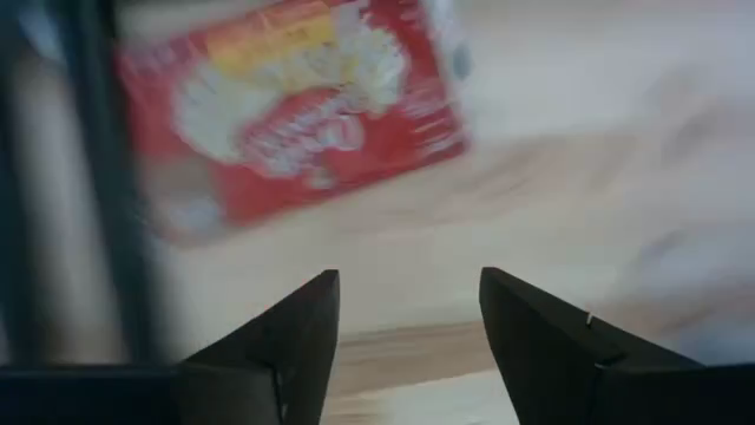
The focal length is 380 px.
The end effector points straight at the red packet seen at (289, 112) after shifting 2.2in to the left and 1.5in up.
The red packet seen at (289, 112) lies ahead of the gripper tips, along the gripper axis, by 4.0in.
